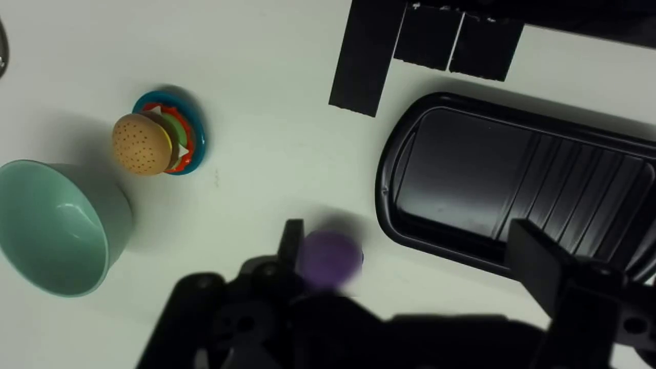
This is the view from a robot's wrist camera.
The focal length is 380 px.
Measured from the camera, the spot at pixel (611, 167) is 0.34 metres away.
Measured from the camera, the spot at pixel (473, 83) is 0.35 metres away.
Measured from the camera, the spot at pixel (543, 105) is 0.34 metres away.
